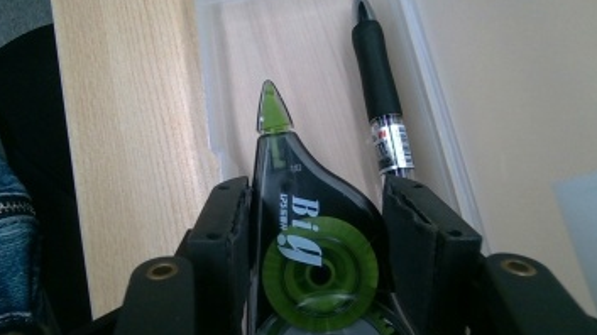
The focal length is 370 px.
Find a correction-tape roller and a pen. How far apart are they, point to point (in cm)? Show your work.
Correction-tape roller: at (312, 256), depth ≈ 8.7 cm
Pen: at (379, 87), depth ≈ 13.0 cm
Offset in the image plane ≈ 5.7 cm
Depth offset = 13.0 − 8.7 = 4.3 cm
Distance = √(offset in the image plane² + depth offset²) = √(5.7² + 4.3²) = 7.1 cm
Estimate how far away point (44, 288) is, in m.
0.200
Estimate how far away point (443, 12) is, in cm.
14.6
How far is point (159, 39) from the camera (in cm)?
15.4
